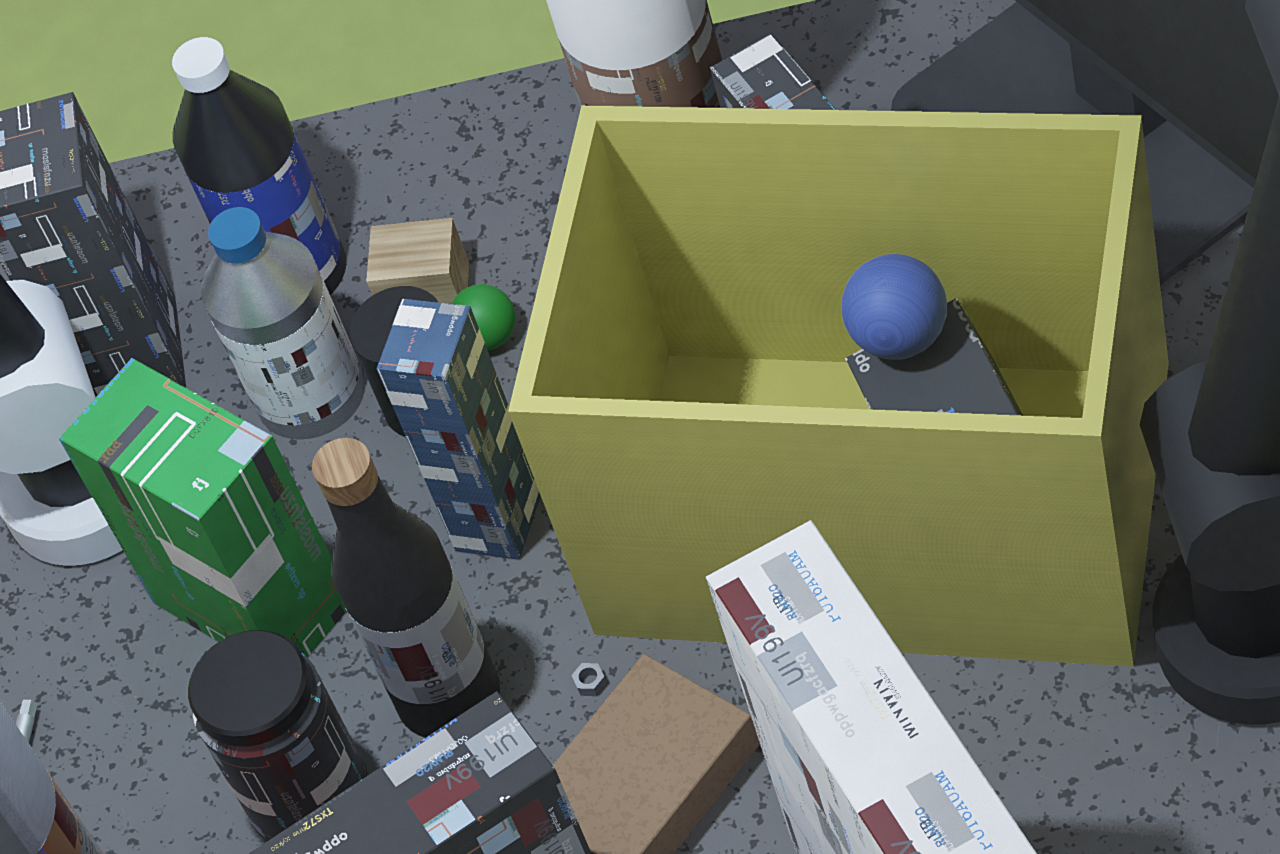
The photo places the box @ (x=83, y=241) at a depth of 6.4 feet.
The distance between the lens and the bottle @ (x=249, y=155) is 6.5 feet.
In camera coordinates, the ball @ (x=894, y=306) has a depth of 6.0 feet.
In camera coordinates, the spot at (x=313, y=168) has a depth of 7.1 feet.
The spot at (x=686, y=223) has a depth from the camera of 6.2 feet.
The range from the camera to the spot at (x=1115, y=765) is 5.9 feet.
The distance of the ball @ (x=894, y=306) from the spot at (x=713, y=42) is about 0.8 feet.
